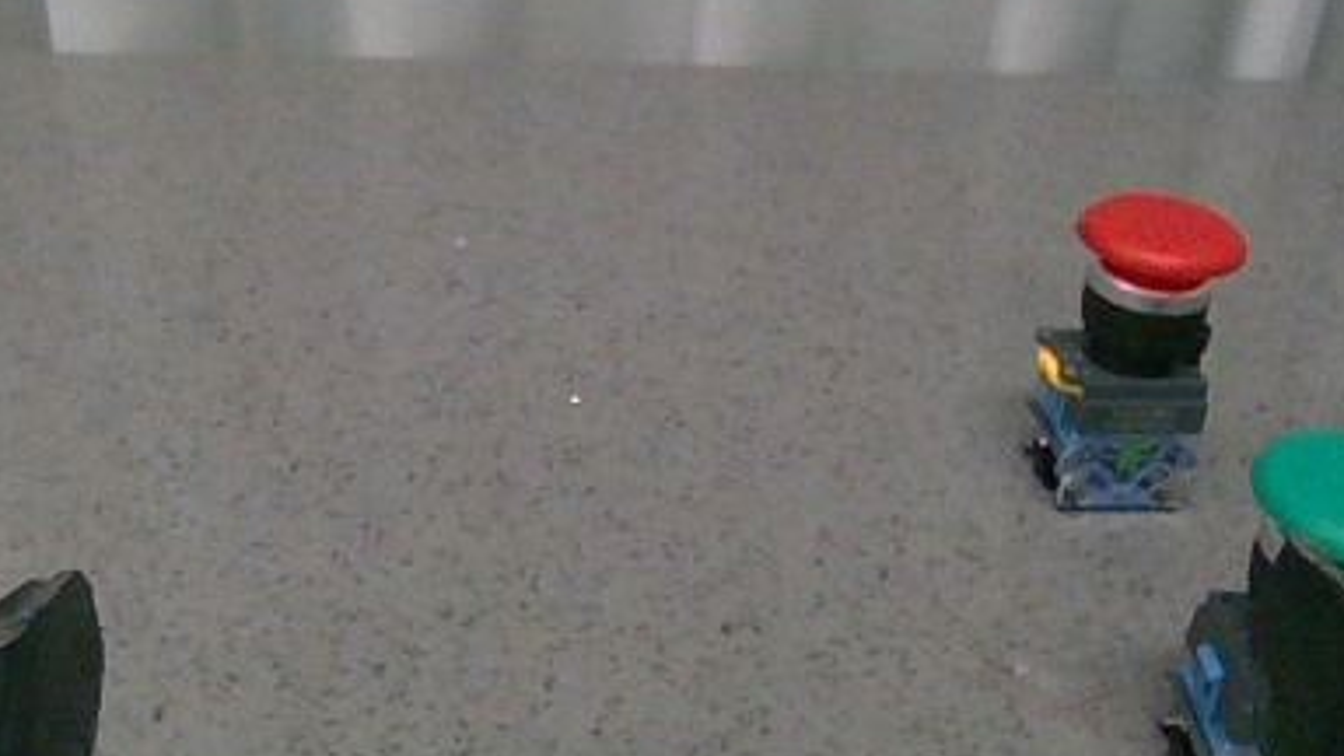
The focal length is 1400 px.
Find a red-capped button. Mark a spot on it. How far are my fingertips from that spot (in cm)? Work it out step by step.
Where the fingertips would meet: at (665, 565), depth ≈ 10.2 cm
Red-capped button: at (1167, 246), depth ≈ 33.0 cm
Forward = object depth − fingertip depth = 33.0 − 10.2 = 22.8 cm
Right of the fingertips ≈ 14.2 cm
Down from the fingertips ≈ -3.4 cm
Total distance = √(forward² + right² + down²) = √(22.8² + 14.2² + (-3.4)²) = 27.1 cm
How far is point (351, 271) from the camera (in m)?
0.474
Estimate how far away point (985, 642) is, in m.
0.320
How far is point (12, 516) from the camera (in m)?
0.358
